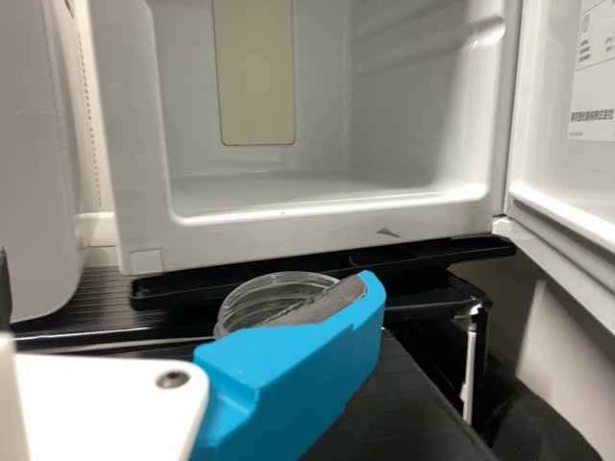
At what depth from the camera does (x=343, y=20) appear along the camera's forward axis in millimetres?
580

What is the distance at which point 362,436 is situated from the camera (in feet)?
0.643

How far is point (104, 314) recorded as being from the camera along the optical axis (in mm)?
332

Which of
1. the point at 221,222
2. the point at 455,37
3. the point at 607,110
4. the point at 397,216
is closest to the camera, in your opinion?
the point at 607,110

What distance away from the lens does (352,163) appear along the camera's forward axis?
2.030 feet

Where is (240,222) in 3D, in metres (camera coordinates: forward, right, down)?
(0.308, -0.047, -0.005)

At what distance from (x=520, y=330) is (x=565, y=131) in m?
0.247

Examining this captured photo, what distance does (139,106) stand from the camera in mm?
269

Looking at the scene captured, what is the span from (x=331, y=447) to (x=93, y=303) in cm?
24.1

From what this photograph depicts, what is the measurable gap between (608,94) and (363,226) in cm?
18.0

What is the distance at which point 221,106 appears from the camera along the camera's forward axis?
0.553 meters

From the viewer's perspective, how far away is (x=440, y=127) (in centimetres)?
43.2

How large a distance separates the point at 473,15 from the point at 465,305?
0.812 ft

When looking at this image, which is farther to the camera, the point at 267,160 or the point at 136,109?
the point at 267,160

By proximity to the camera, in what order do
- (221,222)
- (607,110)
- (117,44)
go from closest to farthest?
(607,110)
(117,44)
(221,222)

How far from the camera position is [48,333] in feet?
1.015

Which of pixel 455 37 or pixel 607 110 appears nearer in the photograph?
pixel 607 110

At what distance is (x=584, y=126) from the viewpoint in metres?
0.234

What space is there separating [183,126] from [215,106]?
4.9cm

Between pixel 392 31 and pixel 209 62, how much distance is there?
0.733 ft

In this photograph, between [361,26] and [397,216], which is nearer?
[397,216]

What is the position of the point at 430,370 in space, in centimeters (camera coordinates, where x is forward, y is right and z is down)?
(44.9, 12.9, 14.6)

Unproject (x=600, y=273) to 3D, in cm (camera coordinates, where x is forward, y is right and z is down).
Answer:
(20.3, 13.8, 2.0)
